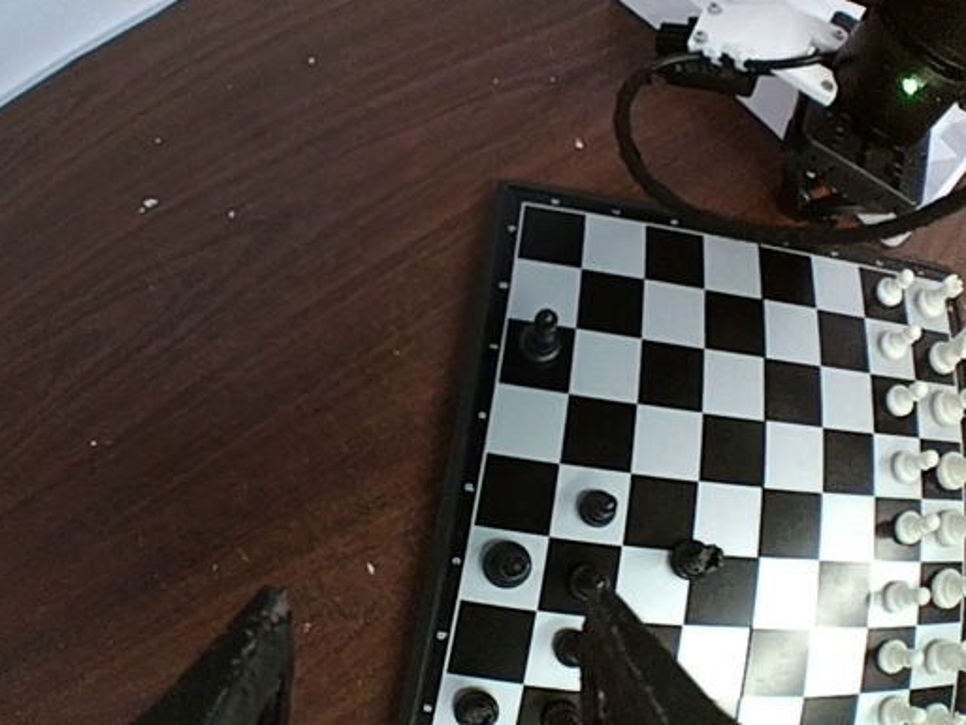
1. For the board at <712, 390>, what's the left/right correction for the gripper? Roughly is fine.
Right: 0.13 m
2. how far away is the black pawn at <537, 339> from the camera in this shot
Roughly is fine.
0.27 m
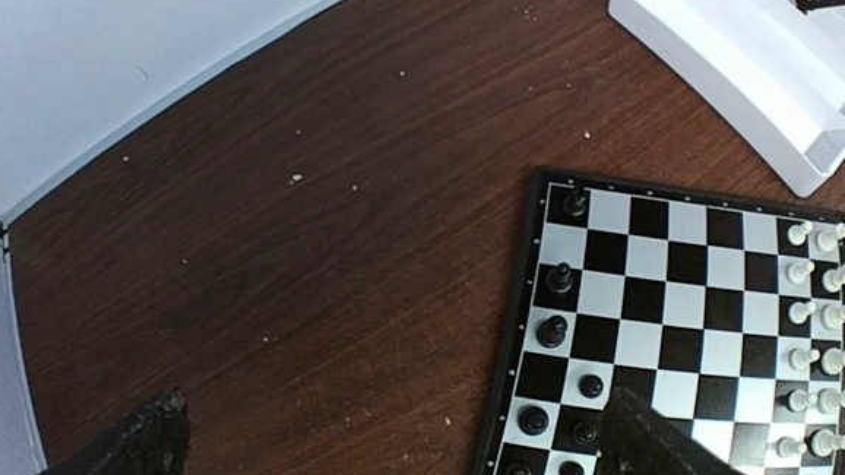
3. For the board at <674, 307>, what's the left/right correction for the gripper? Roughly is fine.
Right: 0.20 m
4. how far away is the black pawn at <550, 332> from the camera in this shot
Roughly is fine.
0.30 m
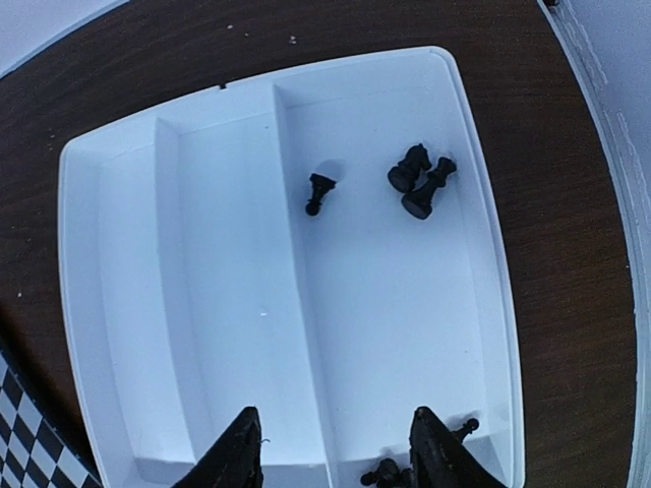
5. For the white tray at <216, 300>, what's the left/right correction for the gripper? Roughly is fine.
Left: 0.07 m
6. how far away is the white tray from the camera in this shot
Roughly is fine.
0.21 m
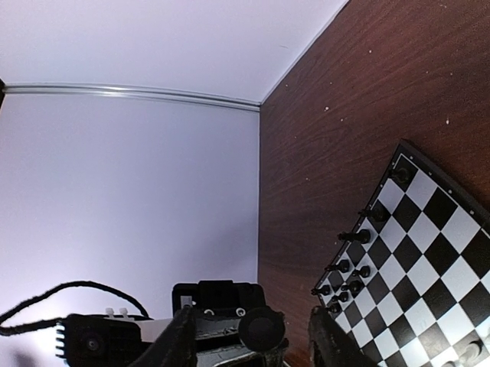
7. For the black pawn at <363, 236>, what's the left/right correction for the gripper? Roughly is fine.
Right: 0.14 m
8. how far away is the board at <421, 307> from the camera in this shot
Roughly is fine.
0.20 m
